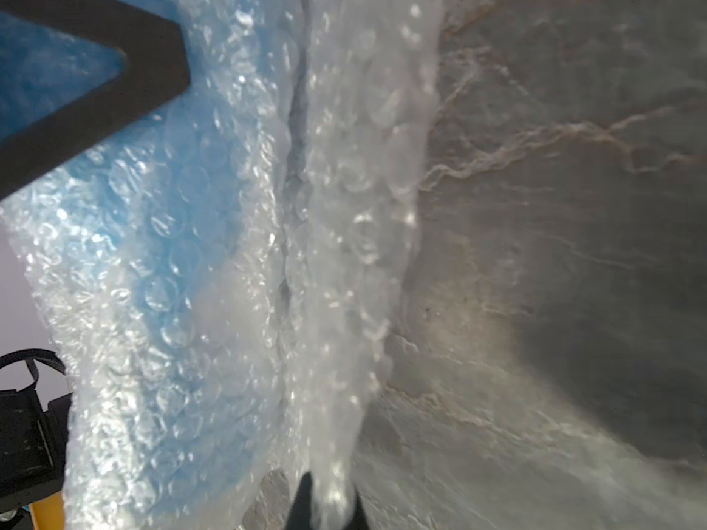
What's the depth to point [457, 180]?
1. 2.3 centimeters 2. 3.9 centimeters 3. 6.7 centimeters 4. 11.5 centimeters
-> 4
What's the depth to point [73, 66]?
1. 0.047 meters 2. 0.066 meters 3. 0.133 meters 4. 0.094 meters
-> 4
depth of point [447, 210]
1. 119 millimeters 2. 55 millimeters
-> 1
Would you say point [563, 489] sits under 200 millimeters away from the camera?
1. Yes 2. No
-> 1
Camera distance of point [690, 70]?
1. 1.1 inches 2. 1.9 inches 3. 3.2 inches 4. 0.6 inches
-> 3
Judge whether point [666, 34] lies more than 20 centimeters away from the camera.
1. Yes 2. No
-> 2
